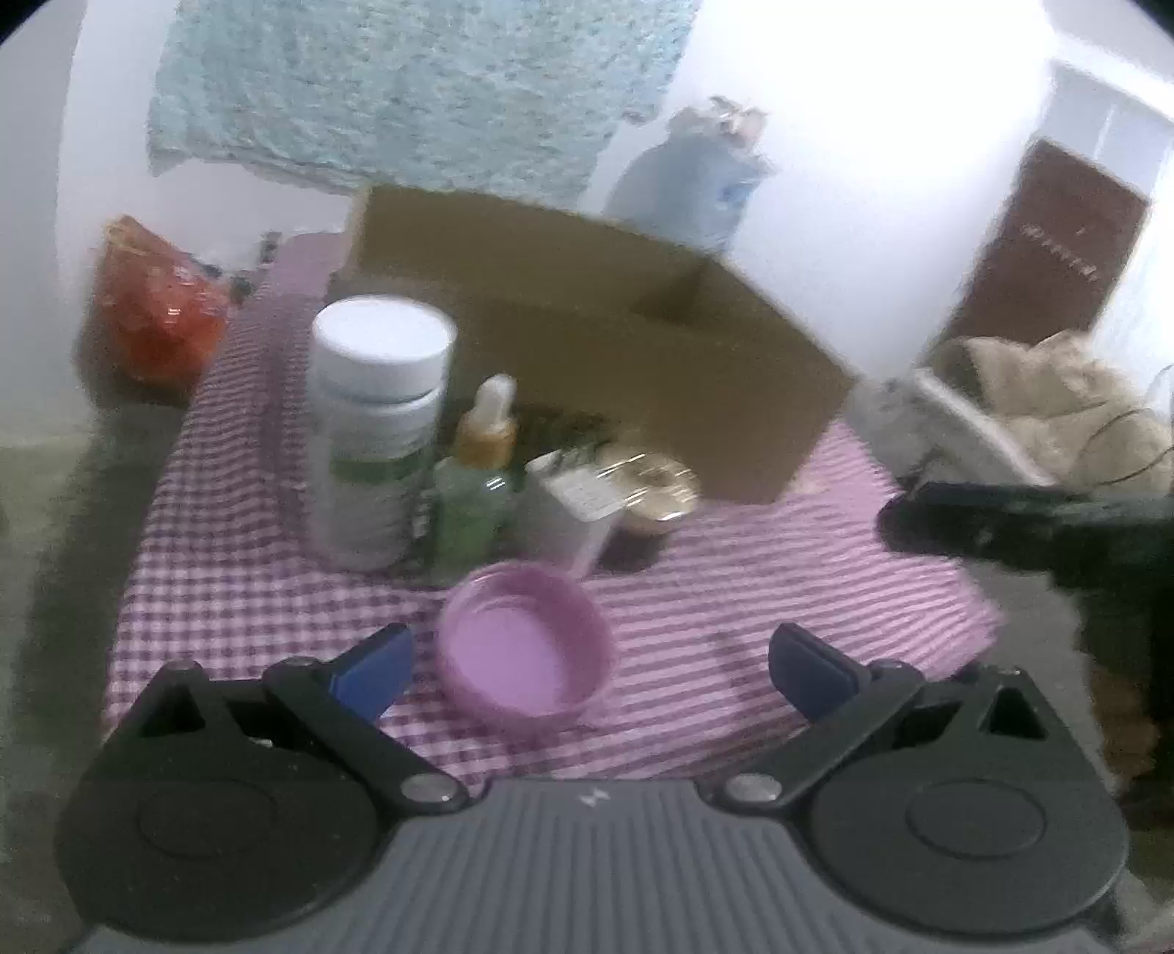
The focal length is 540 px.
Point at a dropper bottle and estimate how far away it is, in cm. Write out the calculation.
Pixel: (478, 478)
Opposite edges: (433, 477), (509, 481)
Size in the image = √((509 - 433)² + (481 - 477)²) = 76 px
Actual size ≈ 3.1 cm
Distance from the camera = focal length × actual size / size in the image = 540 × 3.1 / 76 = 22.0 cm
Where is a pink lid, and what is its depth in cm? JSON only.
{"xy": [525, 650], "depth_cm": 23.0}
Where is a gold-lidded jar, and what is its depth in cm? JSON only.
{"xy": [654, 489], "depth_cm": 28.7}
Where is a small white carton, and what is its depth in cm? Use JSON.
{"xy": [569, 514], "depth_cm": 24.9}
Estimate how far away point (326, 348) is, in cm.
16.8
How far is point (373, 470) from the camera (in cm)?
19.8
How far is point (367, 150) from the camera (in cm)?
115.9
